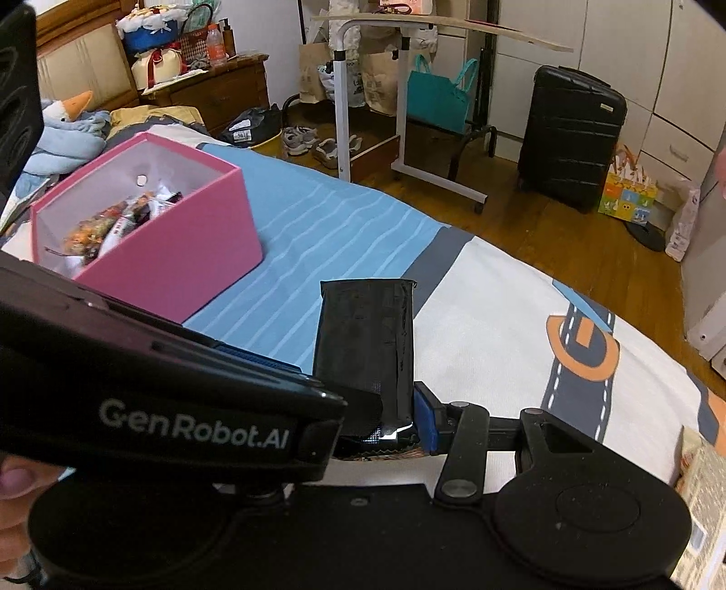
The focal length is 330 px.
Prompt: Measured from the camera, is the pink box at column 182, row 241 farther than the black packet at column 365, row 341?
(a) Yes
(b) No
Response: a

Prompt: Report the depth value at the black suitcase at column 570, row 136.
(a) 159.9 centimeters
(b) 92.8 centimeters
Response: b

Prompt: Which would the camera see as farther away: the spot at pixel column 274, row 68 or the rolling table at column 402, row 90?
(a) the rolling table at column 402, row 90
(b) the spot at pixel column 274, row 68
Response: b

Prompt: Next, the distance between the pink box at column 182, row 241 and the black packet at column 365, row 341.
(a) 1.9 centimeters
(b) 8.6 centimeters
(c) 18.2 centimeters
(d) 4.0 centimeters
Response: c

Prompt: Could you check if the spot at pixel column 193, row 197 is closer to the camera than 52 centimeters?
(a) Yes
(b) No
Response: a

